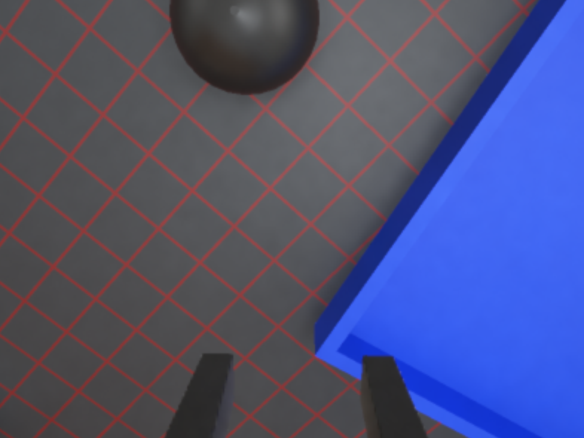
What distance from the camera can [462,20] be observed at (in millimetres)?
195

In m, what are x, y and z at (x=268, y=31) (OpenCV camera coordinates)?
(-0.008, -0.063, 0.149)

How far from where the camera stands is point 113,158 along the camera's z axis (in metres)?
0.220

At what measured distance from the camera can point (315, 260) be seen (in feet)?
0.768

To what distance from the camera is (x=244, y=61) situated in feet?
0.507

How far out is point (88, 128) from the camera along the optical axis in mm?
216

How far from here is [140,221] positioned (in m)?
0.230

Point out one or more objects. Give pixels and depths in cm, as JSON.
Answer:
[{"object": "ball", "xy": [244, 14], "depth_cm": 14.5}]

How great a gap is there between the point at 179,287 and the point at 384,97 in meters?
0.141

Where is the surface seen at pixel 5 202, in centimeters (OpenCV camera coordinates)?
(-14.3, -0.9, 23.0)

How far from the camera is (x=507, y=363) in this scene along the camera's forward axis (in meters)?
0.246

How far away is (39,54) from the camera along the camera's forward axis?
206mm
